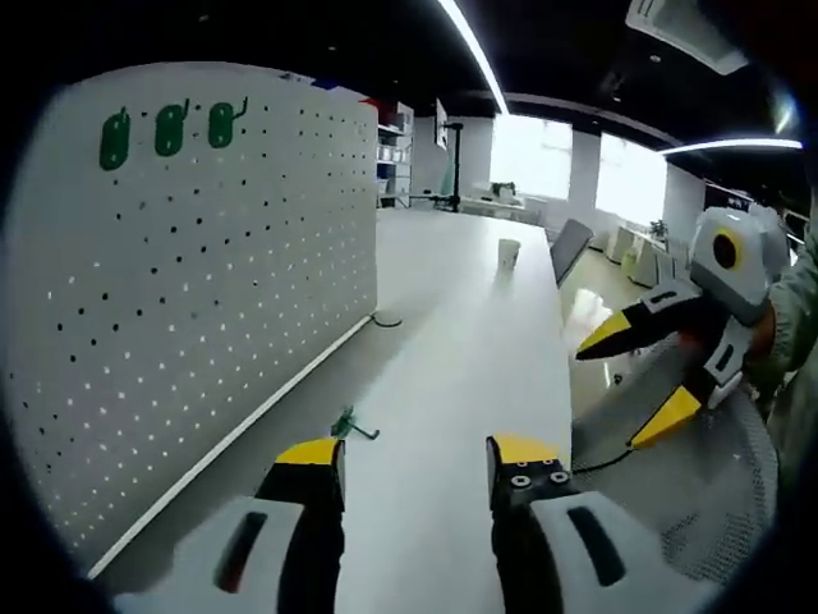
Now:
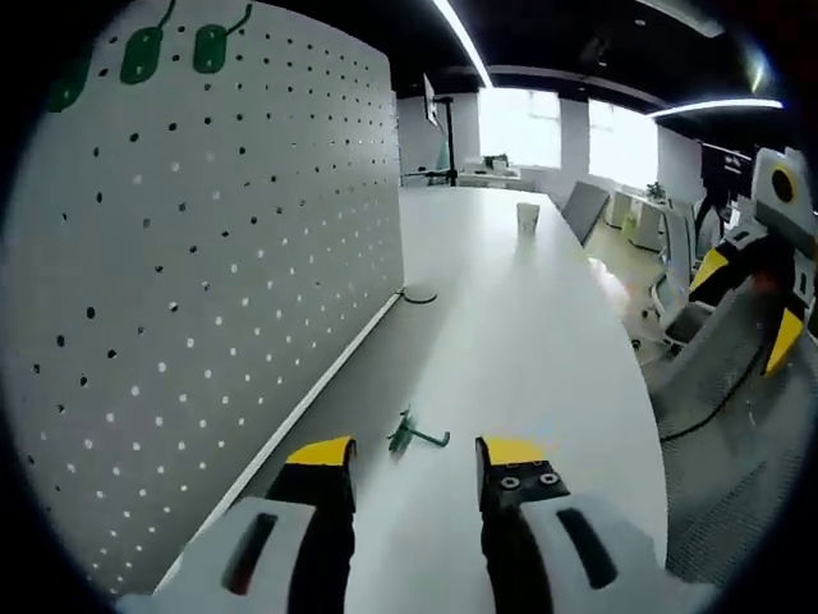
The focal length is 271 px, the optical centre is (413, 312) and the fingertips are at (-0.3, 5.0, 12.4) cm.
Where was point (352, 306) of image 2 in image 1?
[324, 324]
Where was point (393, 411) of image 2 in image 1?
[342, 410]
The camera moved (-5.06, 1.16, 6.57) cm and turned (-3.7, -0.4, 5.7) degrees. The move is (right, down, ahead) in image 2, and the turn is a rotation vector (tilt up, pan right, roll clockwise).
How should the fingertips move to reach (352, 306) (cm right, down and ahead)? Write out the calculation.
In image 1: (324, 324)
Lens distortion: too large to triangulate
Depth ≈ 30.0 cm
Right of the camera ≈ -6.9 cm
Down from the camera ≈ -0.7 cm
Offset = (right, down, depth) - fingertips = (-6.9, -0.7, 30.0) - (-0.3, 5.0, 12.4) = (-6.6, -5.7, 17.6) cm
Would closing now pinch that exact spot? no
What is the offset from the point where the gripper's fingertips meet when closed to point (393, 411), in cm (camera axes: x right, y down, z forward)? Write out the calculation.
In image 1: (342, 410)
Lens distortion: too large to triangulate
Depth ≈ 23.4 cm
Right of the camera ≈ -1.8 cm
Down from the camera ≈ 9.0 cm
Offset = (right, down, depth) - fingertips = (-1.8, 9.0, 23.4) - (-0.3, 5.0, 12.4) = (-1.5, 4.0, 11.0) cm
Would closing now pinch that exact spot? no
